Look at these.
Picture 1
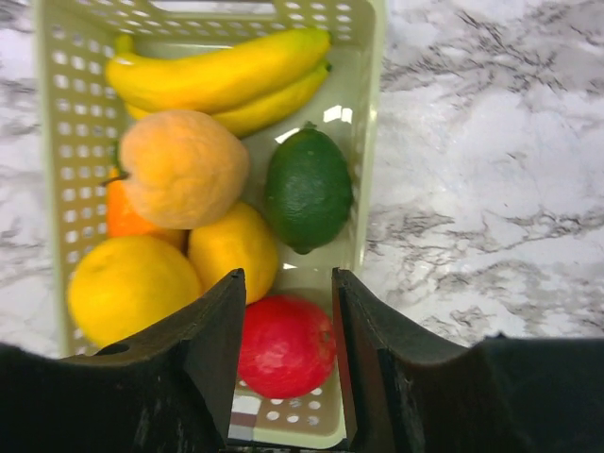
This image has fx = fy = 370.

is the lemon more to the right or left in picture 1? Left.
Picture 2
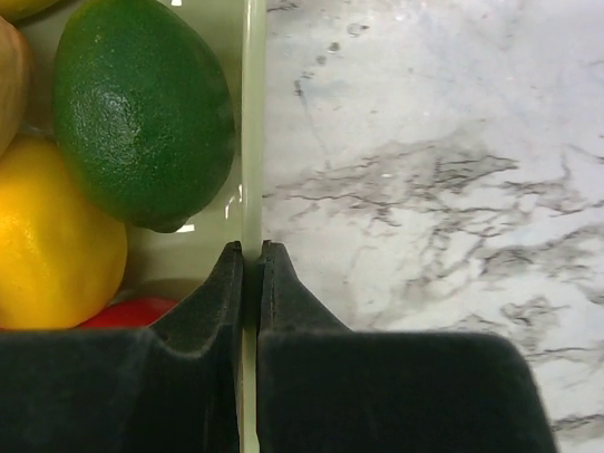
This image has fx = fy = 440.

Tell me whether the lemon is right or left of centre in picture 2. Left.
